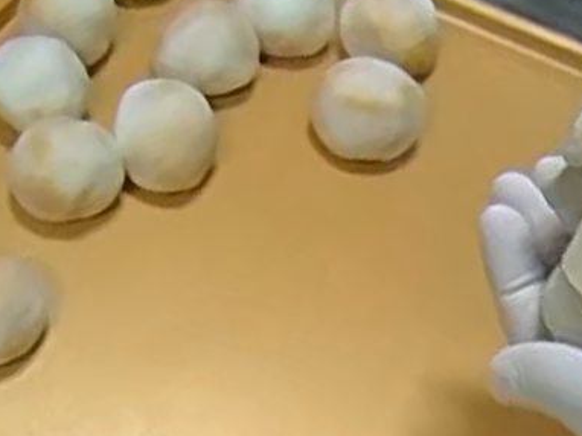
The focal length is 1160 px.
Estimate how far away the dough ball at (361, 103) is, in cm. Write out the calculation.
Edges: (310, 110), (427, 110)
True span ≈ 4.7 cm
Apparent span = 427 - 310 = 117 px
Distance from the camera = focal length · true span / apparent span = 1160 · 4.7 / 117 = 46.6 cm
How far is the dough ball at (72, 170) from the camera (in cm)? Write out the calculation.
Edges: (6, 170), (125, 170)
True span ≈ 4.6 cm
Apparent span = 125 - 6 = 119 px
Distance from the camera = focal length · true span / apparent span = 1160 · 4.6 / 119 = 44.8 cm
